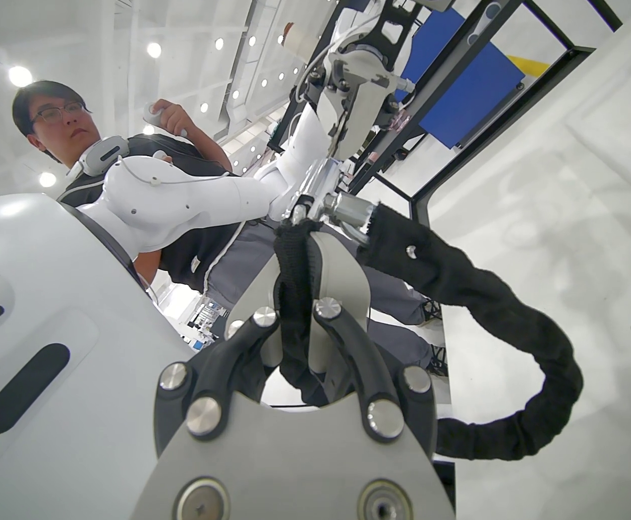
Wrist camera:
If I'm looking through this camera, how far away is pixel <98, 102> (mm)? 2892
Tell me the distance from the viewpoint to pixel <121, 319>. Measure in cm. 21.8
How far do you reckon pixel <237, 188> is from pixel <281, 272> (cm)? 34.9
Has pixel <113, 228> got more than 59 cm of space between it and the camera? no
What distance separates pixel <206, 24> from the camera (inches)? 141.9
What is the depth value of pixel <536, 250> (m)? 0.333
